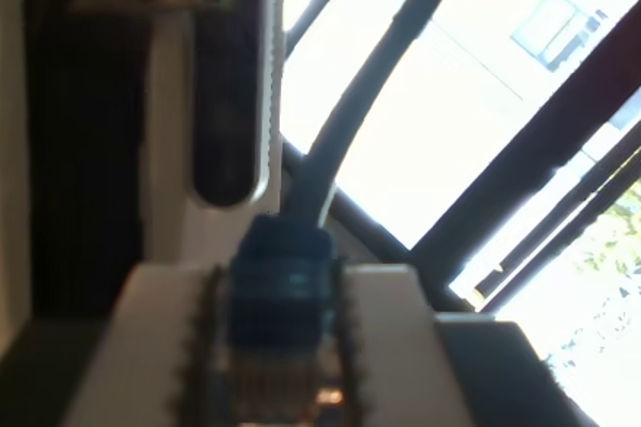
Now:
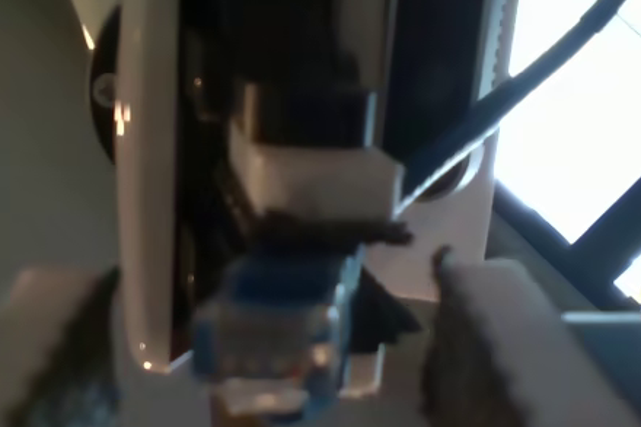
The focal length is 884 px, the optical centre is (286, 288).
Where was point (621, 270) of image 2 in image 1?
[455, 273]
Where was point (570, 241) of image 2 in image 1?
[408, 246]
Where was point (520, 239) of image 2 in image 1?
[360, 245]
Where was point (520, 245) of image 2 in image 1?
[360, 251]
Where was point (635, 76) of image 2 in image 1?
[466, 90]
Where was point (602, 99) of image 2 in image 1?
[436, 111]
